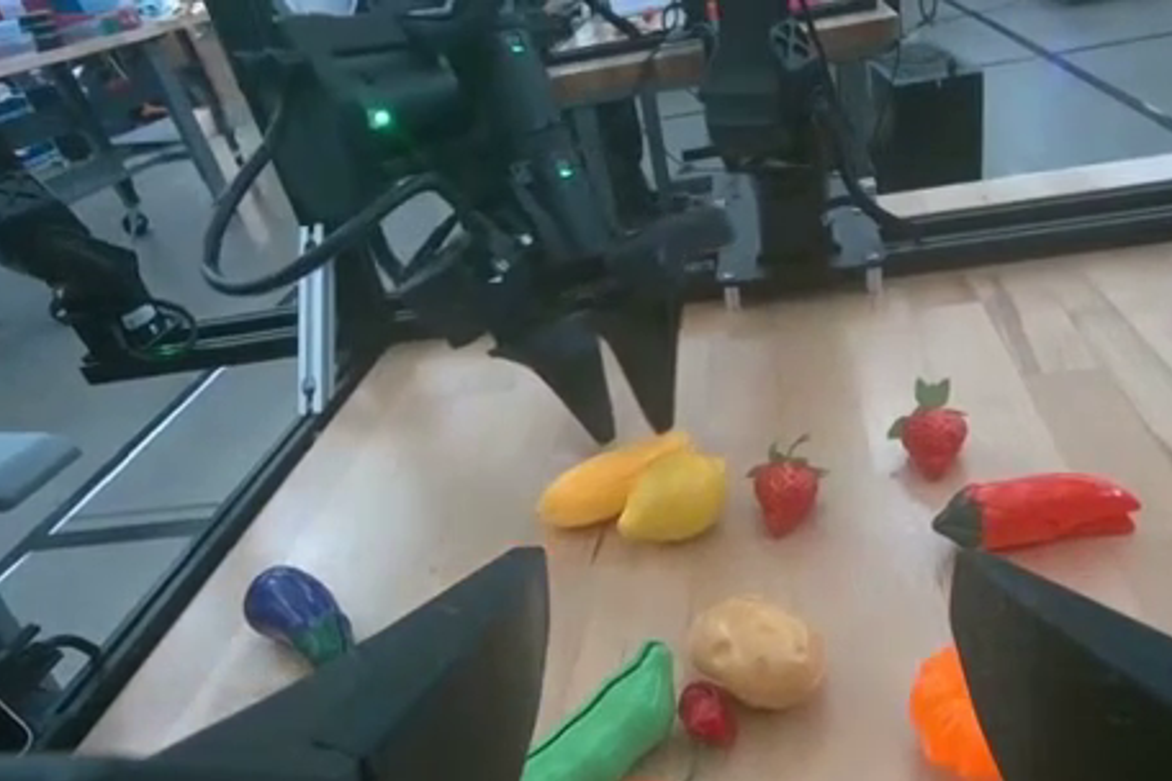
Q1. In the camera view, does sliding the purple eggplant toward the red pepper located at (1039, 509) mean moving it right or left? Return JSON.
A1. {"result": "right"}

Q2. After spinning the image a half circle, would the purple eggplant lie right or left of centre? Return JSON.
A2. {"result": "right"}

